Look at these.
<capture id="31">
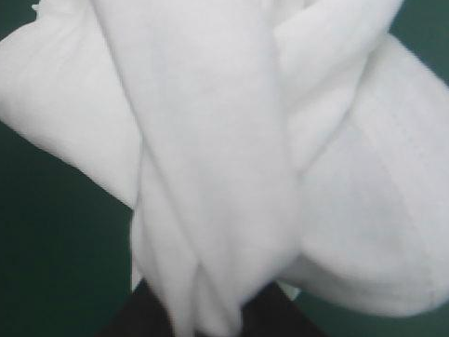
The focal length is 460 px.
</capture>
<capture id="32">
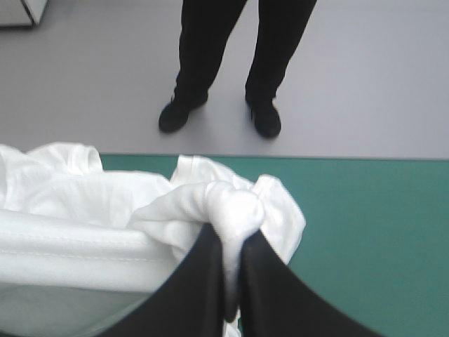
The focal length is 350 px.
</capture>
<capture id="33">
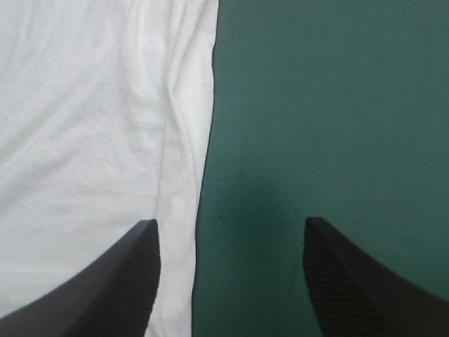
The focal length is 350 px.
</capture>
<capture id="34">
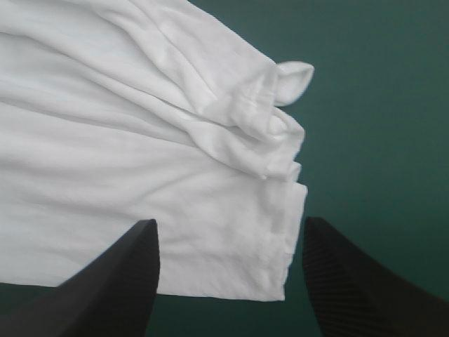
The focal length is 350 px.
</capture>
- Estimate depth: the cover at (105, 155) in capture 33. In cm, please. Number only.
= 32.7
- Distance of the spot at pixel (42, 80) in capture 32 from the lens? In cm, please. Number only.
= 116.5
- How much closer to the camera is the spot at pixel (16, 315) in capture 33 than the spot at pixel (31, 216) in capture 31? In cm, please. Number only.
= 27.2
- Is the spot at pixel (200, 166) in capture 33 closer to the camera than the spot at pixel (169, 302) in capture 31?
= No.
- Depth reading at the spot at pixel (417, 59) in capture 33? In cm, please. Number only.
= 32.0
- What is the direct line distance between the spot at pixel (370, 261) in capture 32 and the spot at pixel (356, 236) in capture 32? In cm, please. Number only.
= 3.0
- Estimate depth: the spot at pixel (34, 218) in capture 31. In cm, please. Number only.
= 33.8
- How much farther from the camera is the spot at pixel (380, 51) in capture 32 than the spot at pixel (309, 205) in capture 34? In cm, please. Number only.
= 98.4
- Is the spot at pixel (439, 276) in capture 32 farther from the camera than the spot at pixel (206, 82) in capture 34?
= Yes.
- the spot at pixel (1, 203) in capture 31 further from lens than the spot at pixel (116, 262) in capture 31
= Yes.
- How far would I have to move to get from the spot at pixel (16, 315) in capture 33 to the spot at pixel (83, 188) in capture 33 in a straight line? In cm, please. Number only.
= 27.2
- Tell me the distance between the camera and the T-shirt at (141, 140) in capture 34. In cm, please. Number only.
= 26.2
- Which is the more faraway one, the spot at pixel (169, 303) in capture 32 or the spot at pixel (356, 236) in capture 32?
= spot at pixel (356, 236) in capture 32
